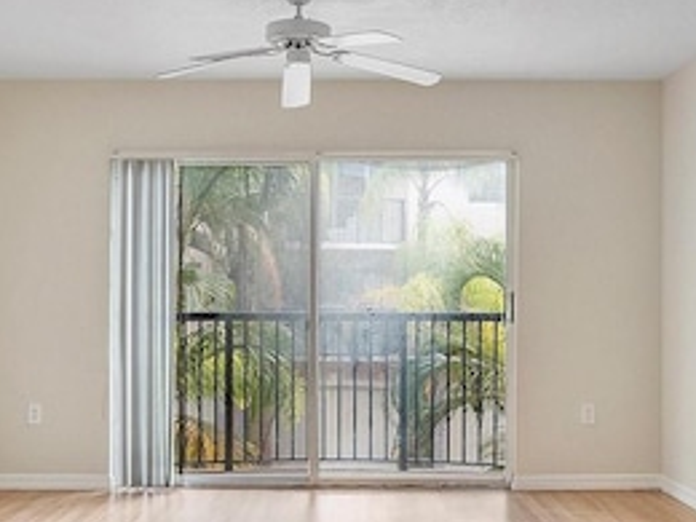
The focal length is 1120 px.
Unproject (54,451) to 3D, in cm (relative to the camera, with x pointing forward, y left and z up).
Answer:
(672, 178, -116)

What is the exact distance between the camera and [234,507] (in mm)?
6027

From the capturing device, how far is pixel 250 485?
6.73 meters

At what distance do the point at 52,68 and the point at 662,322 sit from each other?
3883 millimetres

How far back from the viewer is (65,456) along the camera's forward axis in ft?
22.0

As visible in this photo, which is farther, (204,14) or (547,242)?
(547,242)

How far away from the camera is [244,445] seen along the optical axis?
688 cm

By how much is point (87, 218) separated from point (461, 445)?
269 cm

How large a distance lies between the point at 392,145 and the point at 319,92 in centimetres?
54

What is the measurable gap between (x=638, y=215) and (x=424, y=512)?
7.48 feet

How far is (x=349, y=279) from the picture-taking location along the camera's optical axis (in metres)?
6.85

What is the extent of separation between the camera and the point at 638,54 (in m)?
6.13

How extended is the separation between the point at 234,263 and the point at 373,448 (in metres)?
1.43

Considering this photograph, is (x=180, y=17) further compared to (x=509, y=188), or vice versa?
(x=509, y=188)

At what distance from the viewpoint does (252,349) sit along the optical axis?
685cm

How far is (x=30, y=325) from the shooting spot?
6.74 meters

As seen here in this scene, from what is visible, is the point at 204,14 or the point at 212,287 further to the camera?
the point at 212,287

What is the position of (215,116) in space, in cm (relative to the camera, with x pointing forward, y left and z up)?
(683, 80, 87)

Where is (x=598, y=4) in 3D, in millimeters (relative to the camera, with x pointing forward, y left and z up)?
(5103, -1120, 1145)

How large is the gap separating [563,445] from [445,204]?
5.34ft

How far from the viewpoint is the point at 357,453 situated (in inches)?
272
